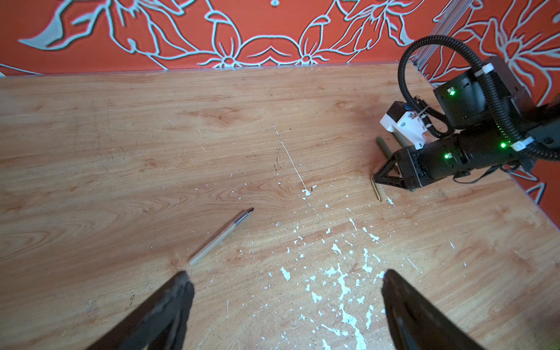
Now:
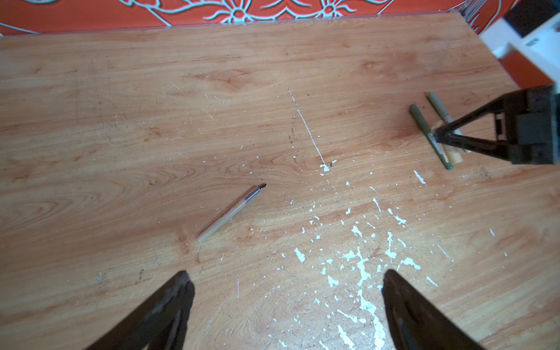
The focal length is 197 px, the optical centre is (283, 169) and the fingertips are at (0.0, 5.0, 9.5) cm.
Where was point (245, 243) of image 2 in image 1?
[234, 264]
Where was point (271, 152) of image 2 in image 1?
[258, 179]
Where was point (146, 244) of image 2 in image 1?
[138, 269]
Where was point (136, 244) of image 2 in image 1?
[128, 270]
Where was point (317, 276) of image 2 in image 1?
[302, 293]
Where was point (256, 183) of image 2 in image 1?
[244, 208]
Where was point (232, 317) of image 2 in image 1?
[222, 338]
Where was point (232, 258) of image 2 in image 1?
[221, 280]
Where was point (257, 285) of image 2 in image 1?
[245, 304]
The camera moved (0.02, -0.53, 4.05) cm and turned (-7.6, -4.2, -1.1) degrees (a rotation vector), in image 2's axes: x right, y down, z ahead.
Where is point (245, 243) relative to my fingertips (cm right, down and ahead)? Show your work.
Same point in image 1: (234, 264)
Lens distortion: small, but non-square pixels can throw off triangulation
Depth: about 28.3 cm
Right of the camera: about -5.5 cm
Down from the camera: about 10.0 cm
From the fingertips = (right, down, depth) - fingertips = (-5.5, 10.0, 28.3) - (0.0, 5.0, 9.5) = (-5.5, 5.0, 18.8) cm
Would closing now pinch that exact spot? no
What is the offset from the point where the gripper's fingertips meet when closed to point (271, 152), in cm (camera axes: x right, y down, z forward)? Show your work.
Same point in image 1: (258, 179)
Lens distortion: small
Without the rotation = (258, 179) rotated by (7.6, 4.2, 1.1) degrees = (273, 152)
Shift in x = 273 - 271 = 2 px, too small to triangulate
Depth: about 34.0 cm
Right of the camera: about -2.0 cm
Down from the camera: about -2.7 cm
From the fingertips = (right, down, depth) - fingertips = (-2.0, -2.7, 34.0) - (0.0, 5.0, 9.5) = (-2.0, -7.7, 24.5) cm
Would closing now pinch that exact spot? no
